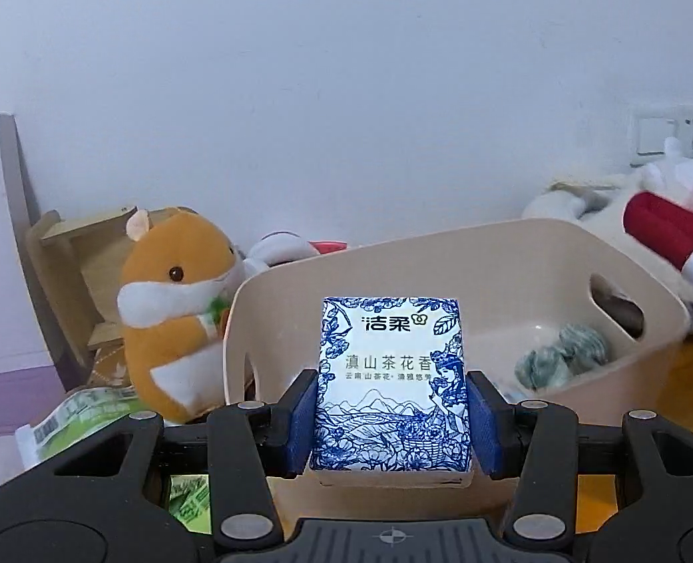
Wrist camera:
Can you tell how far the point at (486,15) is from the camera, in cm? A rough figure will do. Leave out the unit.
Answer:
50
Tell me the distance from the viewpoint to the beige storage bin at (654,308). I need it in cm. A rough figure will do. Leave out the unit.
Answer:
31
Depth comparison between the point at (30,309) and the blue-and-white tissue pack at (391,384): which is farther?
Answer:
point at (30,309)
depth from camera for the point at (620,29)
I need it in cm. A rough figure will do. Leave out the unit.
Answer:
52
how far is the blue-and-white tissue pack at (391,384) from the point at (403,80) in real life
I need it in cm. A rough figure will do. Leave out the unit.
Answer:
47
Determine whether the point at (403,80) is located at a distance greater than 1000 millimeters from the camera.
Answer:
No.
